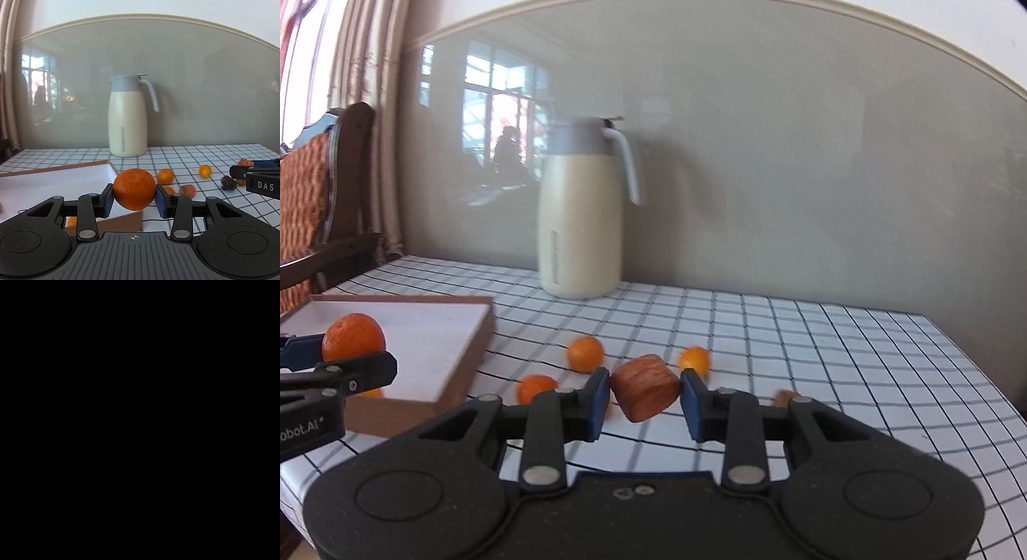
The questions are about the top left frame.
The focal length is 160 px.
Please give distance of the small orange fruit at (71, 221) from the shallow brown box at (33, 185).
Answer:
20.3 cm
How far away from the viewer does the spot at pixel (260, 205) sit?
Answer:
25.3 cm
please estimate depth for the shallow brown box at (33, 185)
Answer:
32.9 cm
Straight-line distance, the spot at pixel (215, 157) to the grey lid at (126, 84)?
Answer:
39.1 cm
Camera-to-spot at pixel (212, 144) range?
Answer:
68.8 cm
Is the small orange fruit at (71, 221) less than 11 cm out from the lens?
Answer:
nope
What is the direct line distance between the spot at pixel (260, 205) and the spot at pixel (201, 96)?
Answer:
49.7 cm
